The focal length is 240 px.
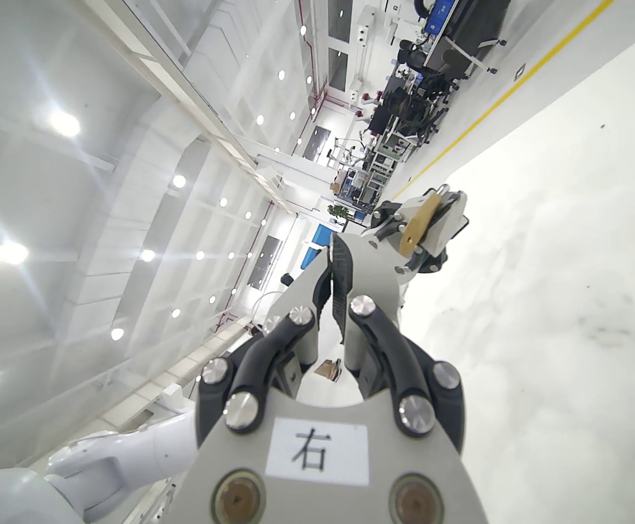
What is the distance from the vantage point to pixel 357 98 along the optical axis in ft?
19.17

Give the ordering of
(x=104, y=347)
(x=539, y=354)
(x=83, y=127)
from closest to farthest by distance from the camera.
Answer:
(x=539, y=354)
(x=83, y=127)
(x=104, y=347)

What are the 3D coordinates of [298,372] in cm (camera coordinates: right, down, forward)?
(-0.8, 4.4, 8.5)

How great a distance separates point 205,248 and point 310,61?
5.03 m

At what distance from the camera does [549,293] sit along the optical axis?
9.01 inches

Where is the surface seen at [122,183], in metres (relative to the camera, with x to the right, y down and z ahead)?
(-2.454, -0.835, 2.811)

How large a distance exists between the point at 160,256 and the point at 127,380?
2.22 metres

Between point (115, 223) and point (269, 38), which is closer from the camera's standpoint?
point (115, 223)

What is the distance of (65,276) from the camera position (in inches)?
105.02

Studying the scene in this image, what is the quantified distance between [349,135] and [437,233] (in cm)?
644.2

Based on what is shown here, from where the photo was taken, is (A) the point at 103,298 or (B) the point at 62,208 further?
(A) the point at 103,298

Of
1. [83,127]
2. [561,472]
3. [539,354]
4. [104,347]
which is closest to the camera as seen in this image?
[561,472]

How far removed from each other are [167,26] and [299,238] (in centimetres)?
476.8

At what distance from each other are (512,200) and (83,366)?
16.051ft

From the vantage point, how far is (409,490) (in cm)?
4.3

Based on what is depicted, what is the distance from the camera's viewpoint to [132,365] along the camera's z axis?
3.83 meters

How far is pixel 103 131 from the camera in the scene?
2.54m

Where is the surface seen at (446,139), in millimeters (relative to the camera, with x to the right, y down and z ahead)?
(1593, -1405, 2954)

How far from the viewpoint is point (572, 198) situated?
0.779 feet

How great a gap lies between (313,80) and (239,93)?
297.0 centimetres

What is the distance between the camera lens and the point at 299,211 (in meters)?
6.62

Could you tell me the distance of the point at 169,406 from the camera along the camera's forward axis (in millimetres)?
4023

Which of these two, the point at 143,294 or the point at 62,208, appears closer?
the point at 62,208
